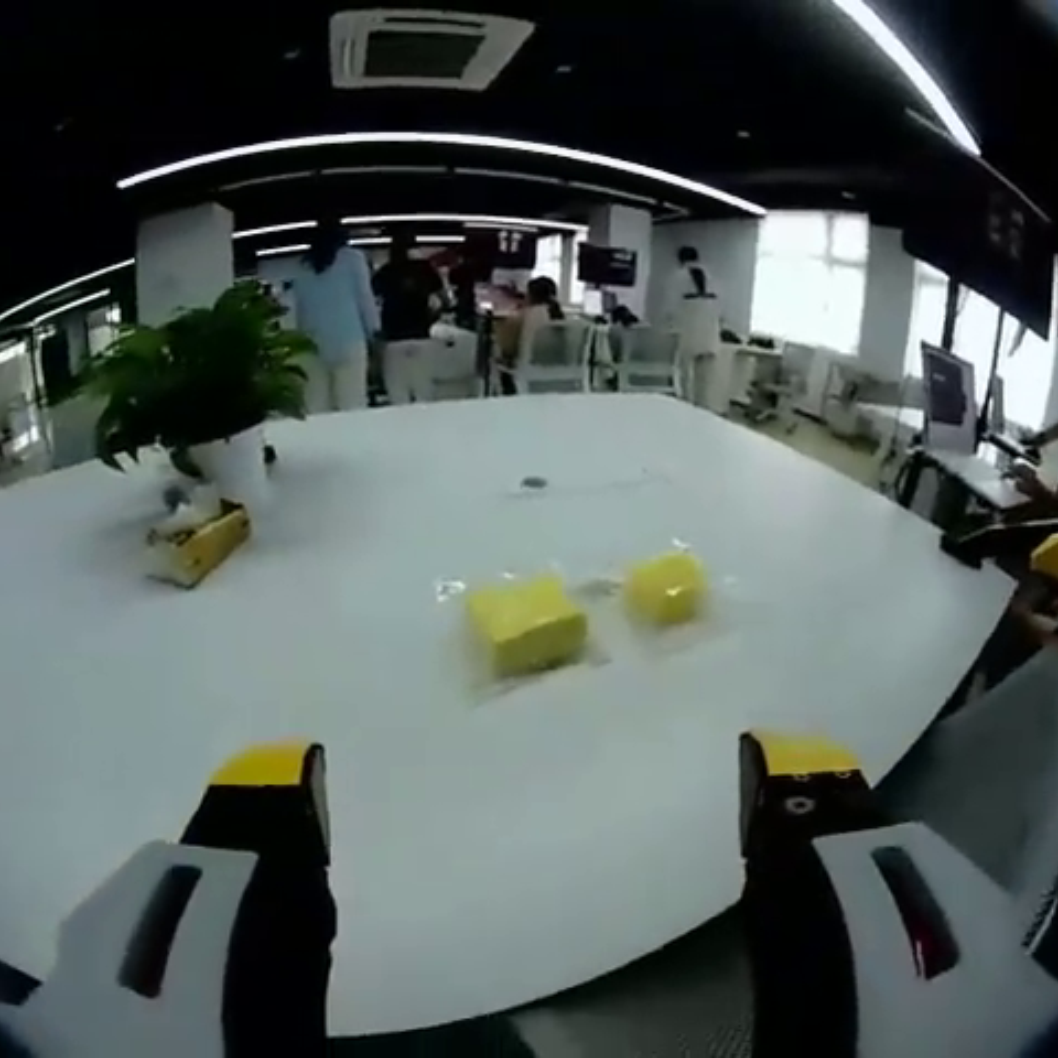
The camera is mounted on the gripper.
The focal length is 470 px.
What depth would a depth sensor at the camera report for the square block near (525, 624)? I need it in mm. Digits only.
374
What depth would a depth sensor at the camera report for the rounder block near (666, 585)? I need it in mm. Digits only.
443
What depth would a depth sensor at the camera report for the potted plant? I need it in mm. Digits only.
464
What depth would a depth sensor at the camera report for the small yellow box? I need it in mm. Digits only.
442
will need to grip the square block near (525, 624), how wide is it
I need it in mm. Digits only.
96
